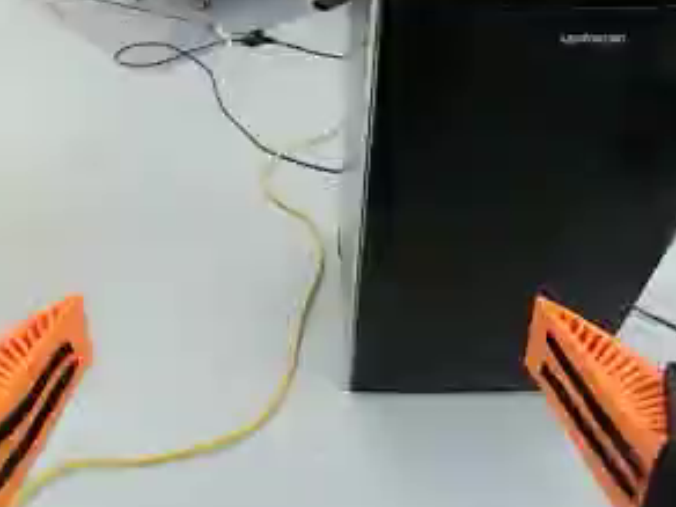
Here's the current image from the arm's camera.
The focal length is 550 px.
Query: What's the z-distance of the fridge at (x=568, y=186) from the camera?
Result: 75.9 cm
Query: What's the z-distance of the spot at (x=658, y=276) from the camera?
Result: 137.3 cm
Query: What's the z-distance of the spot at (x=119, y=394) from the camera?
Result: 109.1 cm
Query: What's the z-distance of the spot at (x=283, y=498) from the camera?
Result: 97.2 cm
Query: What's the z-distance of the spot at (x=612, y=322) from the camera?
Result: 100.3 cm
Query: What's the z-distance of the spot at (x=390, y=302) from the camera?
Result: 92.5 cm
Query: quick q: the spot at (x=526, y=10) farther from cam than the spot at (x=114, y=33)? True or false?
Result: false
Query: What's the spatial distance between the fridge at (x=568, y=186) and the spot at (x=119, y=394)?
Result: 88.7 cm
